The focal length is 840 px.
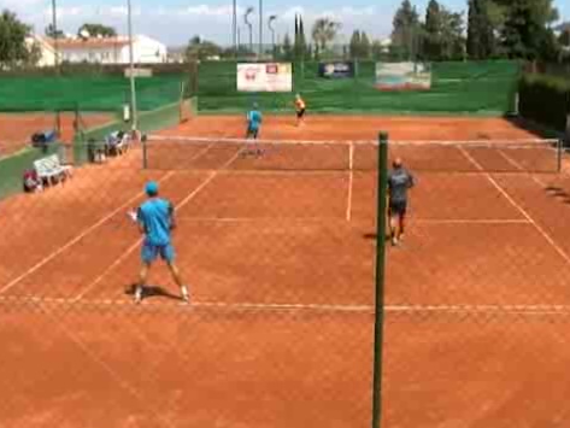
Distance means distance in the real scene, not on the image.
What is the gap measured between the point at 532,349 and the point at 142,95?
3738 cm

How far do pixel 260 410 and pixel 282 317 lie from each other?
2957 mm

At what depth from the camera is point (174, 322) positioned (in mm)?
10747

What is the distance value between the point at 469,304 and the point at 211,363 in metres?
3.89

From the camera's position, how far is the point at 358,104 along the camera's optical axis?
46.8m

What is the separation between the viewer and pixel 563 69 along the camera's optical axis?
42.0 m

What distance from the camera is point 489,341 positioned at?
9.67 m

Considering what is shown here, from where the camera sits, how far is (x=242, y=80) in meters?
47.4

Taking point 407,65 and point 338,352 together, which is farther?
point 407,65

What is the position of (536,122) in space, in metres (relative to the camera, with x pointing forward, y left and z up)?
(39.26, -12.05, 4.38)

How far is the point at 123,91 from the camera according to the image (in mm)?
46940

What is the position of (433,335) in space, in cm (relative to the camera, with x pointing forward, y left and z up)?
(997, -178, -146)

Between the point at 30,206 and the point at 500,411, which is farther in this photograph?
the point at 30,206

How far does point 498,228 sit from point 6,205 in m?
11.1

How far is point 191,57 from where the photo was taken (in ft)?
251

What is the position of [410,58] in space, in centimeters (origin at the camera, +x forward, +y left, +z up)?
(6241, -943, 1171)

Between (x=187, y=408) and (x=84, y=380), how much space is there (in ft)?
4.54

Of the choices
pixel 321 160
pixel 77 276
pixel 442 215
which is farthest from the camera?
pixel 321 160

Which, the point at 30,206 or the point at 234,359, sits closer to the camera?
the point at 234,359

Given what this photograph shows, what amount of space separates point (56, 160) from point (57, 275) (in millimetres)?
10017

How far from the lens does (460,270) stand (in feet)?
43.2

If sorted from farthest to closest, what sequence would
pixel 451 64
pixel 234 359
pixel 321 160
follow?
1. pixel 451 64
2. pixel 321 160
3. pixel 234 359

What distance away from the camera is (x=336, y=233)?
53.0 ft
